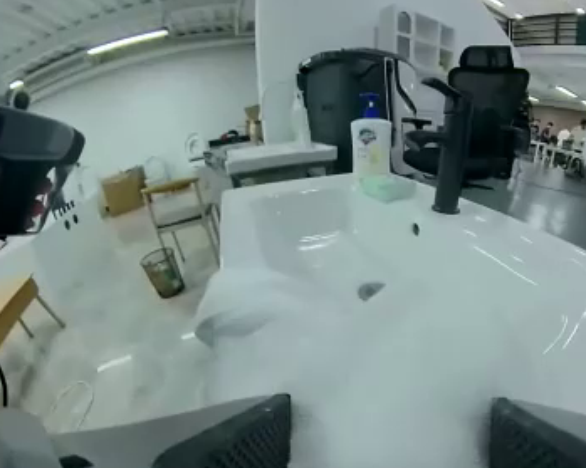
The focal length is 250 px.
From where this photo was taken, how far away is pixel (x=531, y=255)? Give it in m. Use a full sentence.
Pixel (x=531, y=255) has a depth from the camera of 0.208m.
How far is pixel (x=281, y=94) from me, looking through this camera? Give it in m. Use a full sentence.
Pixel (x=281, y=94) has a depth from the camera of 1.780m.
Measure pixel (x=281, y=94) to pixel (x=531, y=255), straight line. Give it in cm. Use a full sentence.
Pixel (x=281, y=94) and pixel (x=531, y=255) sit about 190.1cm from each other.
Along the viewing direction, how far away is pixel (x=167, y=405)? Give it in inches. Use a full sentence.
Measured from the camera, pixel (x=167, y=405) is 38.7in away.
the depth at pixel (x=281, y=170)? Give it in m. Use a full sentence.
Pixel (x=281, y=170) has a depth from the camera of 1.160m.
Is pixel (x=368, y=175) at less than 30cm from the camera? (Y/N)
N
